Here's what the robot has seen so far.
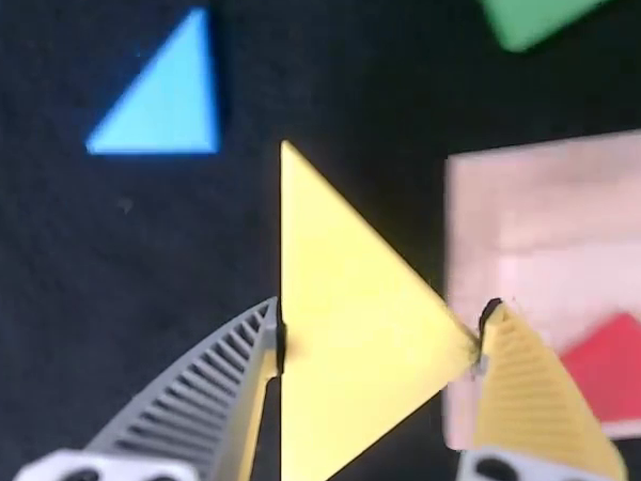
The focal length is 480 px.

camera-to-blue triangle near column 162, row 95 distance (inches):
5
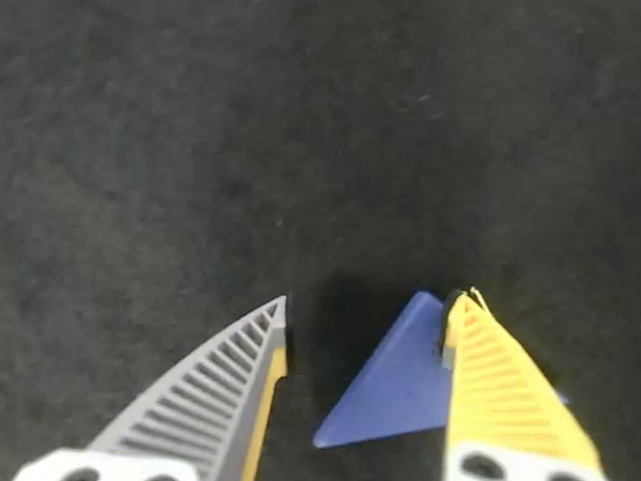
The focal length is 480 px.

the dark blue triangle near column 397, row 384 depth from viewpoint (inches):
5
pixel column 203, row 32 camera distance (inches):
4
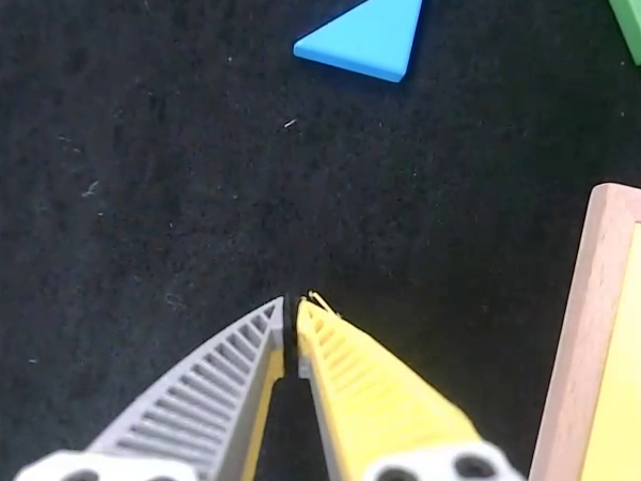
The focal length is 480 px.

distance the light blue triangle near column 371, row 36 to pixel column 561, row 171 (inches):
3
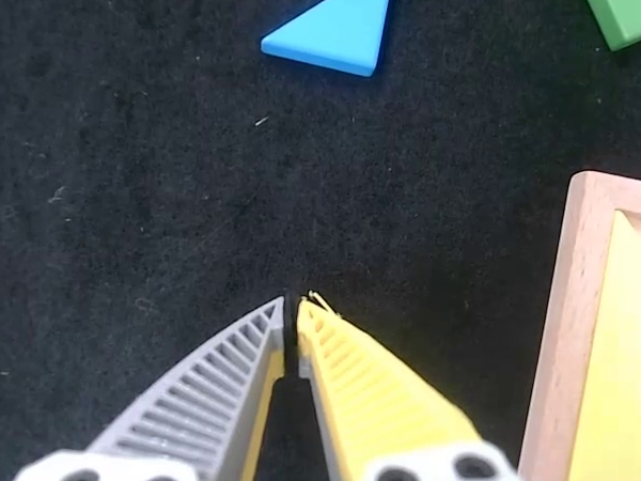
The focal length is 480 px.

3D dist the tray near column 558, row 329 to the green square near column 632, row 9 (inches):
4
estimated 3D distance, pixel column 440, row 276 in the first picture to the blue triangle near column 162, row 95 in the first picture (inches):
4
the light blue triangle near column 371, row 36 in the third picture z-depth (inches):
6
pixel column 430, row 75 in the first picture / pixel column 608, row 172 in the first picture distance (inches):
2
